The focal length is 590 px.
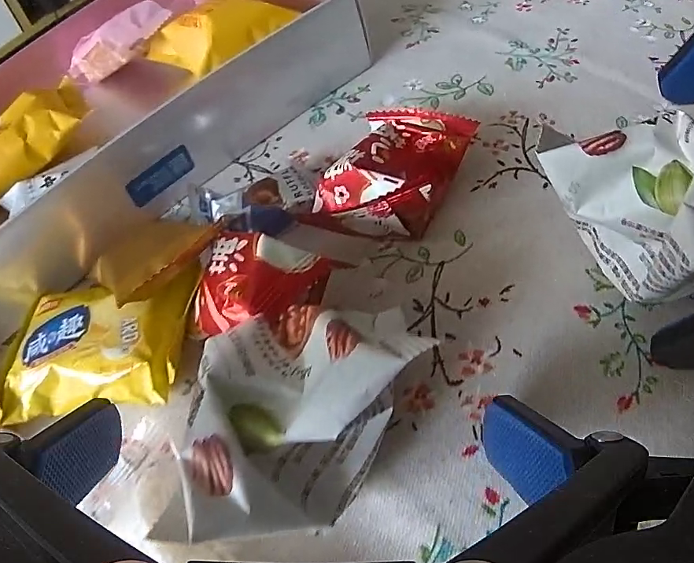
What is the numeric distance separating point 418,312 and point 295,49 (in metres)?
0.138

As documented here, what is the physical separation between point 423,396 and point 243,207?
0.096 m

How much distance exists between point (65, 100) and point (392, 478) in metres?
0.261

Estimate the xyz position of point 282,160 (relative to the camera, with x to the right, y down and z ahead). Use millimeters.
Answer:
(-29, -54, 257)

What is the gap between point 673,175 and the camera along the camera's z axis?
143 mm

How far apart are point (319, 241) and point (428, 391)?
2.99 inches

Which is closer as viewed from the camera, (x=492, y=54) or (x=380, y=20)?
(x=492, y=54)

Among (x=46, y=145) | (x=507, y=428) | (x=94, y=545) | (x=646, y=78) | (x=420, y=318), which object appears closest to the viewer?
(x=94, y=545)

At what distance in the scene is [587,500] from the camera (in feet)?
0.252

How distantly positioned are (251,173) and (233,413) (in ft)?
0.491

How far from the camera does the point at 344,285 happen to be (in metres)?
0.206

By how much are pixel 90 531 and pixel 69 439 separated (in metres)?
0.041

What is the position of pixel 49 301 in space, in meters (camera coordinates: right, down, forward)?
(-0.119, 0.009, 0.216)

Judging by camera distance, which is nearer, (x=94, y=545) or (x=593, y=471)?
(x=94, y=545)

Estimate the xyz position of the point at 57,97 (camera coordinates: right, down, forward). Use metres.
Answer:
(-0.161, -0.103, 0.289)

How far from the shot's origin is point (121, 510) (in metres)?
0.175

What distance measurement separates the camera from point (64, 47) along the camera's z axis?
348 mm

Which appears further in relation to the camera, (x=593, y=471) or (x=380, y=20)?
(x=380, y=20)

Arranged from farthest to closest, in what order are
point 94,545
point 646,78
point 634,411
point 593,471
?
point 646,78 > point 634,411 > point 593,471 > point 94,545

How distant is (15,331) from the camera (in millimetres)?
230

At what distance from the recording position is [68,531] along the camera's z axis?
6.6 cm

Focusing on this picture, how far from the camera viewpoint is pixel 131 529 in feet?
0.557

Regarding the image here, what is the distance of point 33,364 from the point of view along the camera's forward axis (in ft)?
0.624
